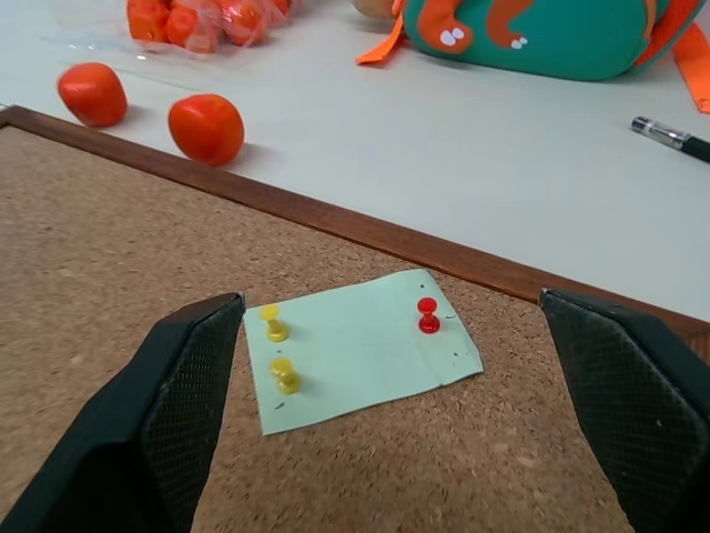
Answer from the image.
From the green note at (362, 350), how far is the spot at (220, 214) (cm)? Just the number.
9.9
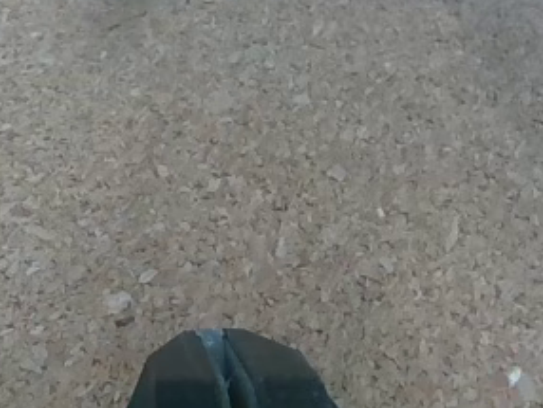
From the spot at (33, 116), how far is the spot at (143, 93) (cm)? Just the number.
2.2
